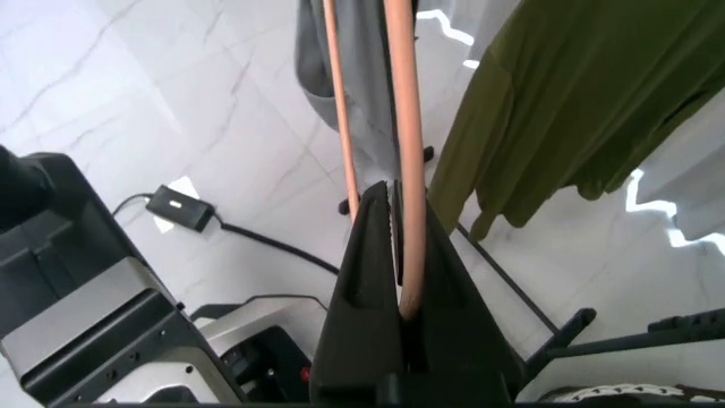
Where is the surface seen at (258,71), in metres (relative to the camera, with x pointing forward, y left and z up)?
(1.560, 0.423, 0.550)

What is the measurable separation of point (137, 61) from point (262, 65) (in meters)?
0.528

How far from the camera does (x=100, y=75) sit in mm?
1504

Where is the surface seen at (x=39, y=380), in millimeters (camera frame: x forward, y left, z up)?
(363, 319, -179)

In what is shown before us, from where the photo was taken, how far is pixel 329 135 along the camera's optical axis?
1.415 meters

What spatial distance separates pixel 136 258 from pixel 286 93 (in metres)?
1.194

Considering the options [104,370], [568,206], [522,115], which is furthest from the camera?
[568,206]

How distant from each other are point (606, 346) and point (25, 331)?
96.0cm

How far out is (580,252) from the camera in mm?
1180

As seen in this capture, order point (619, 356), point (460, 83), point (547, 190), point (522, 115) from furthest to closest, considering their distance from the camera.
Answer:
point (460, 83)
point (619, 356)
point (547, 190)
point (522, 115)

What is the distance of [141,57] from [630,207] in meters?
1.995

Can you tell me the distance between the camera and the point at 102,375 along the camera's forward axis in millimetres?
385

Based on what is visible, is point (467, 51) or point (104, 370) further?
point (467, 51)

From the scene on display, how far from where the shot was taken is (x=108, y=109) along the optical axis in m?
1.422

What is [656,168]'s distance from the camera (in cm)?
118.9

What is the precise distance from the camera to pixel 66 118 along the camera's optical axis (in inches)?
54.98

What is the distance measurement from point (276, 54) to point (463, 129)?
132.5cm

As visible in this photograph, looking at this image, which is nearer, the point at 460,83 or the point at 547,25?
the point at 547,25

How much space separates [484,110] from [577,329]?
88.8cm

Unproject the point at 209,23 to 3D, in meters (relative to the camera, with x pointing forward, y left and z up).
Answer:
(1.692, 0.692, 0.825)

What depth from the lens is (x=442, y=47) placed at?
1595 mm

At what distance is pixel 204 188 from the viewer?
1.281m

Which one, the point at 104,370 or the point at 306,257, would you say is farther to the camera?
the point at 306,257
